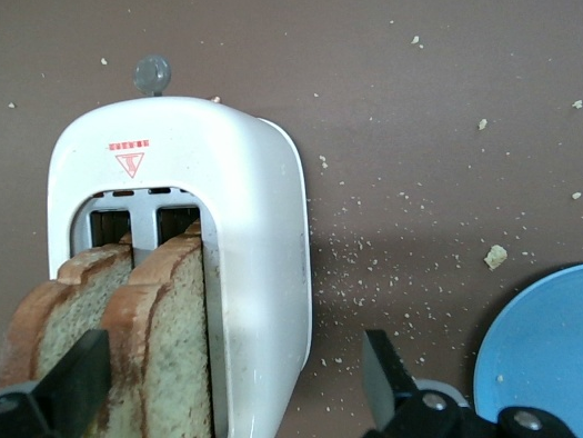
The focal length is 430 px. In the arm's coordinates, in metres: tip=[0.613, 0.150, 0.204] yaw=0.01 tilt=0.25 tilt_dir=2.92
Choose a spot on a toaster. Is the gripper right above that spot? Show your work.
Toaster: at (251, 238)
Spot straight below the gripper: (282, 281)
Offset right in the image ≈ -0.011 m
Offset up in the image ≈ 0.028 m
Image right, in the arm's axes = (cos(yaw), sin(yaw)) = (cos(0.01), sin(0.01)) = (1.000, 0.010)
Image up, in the arm's axes = (-sin(yaw), cos(yaw)) = (-0.010, 1.000)
Move = offset right * image right + offset up * image up = -0.011 * (1.000, 0.010) + 0.028 * (-0.010, 1.000) = (-0.011, 0.028) m
Goal = tip + move = (0.613, 0.150) + (-0.011, 0.028) = (0.602, 0.178) m
Distance to move = sqrt((-0.011)^2 + 0.028^2) = 0.030 m
Lined up (within 0.02 m)? 0.030 >= 0.02, so no
